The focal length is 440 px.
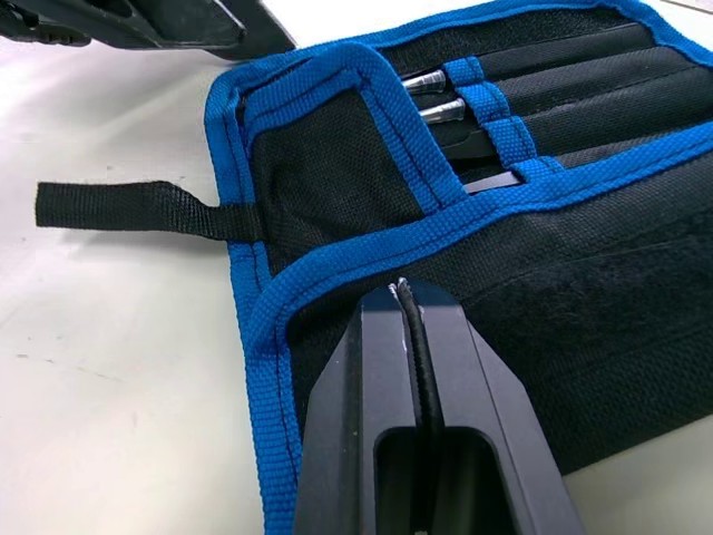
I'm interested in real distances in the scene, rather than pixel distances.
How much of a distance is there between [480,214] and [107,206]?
0.353 feet

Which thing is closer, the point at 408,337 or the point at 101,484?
the point at 408,337

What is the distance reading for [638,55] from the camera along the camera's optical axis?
154mm

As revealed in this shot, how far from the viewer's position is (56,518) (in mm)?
93

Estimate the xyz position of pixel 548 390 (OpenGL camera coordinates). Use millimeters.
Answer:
(39, -25, -87)

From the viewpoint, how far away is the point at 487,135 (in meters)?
0.129

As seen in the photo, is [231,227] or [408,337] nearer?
[408,337]

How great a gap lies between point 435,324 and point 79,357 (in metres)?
0.100

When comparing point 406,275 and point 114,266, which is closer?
point 406,275

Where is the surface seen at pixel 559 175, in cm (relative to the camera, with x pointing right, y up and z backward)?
(5.4, 2.4, -11.5)

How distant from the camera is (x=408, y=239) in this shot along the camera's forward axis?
0.353 ft

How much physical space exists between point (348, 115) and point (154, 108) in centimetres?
9.3

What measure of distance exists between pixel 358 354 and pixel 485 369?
20 mm

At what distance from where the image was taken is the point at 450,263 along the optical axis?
10.4cm

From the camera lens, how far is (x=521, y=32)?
15.6cm

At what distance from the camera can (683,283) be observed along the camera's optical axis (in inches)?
3.77

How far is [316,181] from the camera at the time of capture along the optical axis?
0.414 ft
